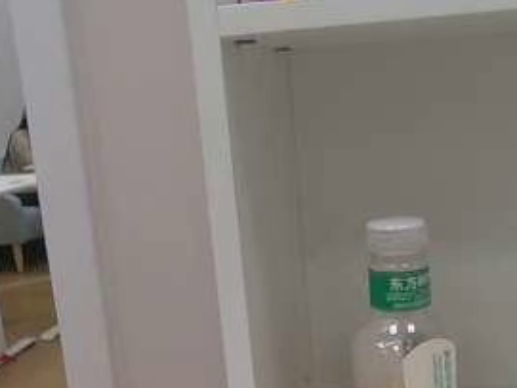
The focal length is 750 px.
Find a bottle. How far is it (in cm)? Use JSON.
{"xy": [401, 356], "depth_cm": 48.5}
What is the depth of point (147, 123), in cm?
72.4
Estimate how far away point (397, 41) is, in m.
0.631
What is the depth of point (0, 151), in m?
5.579
